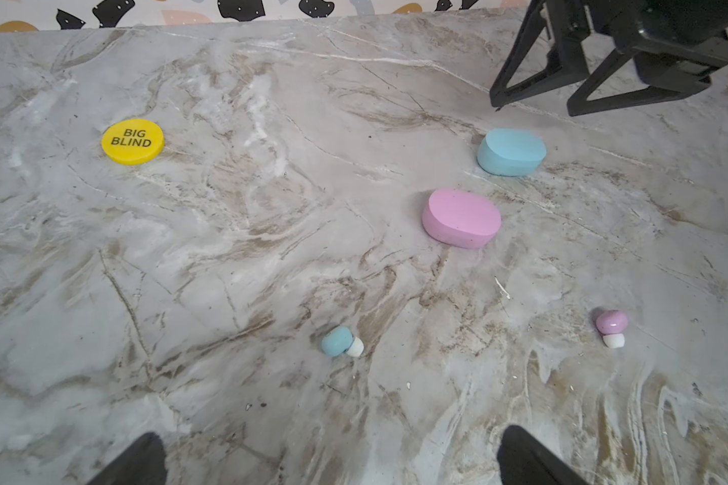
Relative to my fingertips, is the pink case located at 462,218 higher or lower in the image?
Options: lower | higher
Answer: higher
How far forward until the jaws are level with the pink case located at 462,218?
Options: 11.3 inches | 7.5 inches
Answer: 7.5 inches
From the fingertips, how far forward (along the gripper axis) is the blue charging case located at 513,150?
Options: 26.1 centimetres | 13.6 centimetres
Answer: 26.1 centimetres
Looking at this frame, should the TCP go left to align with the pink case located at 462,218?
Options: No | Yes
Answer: No
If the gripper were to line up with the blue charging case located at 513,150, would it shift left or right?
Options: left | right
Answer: right
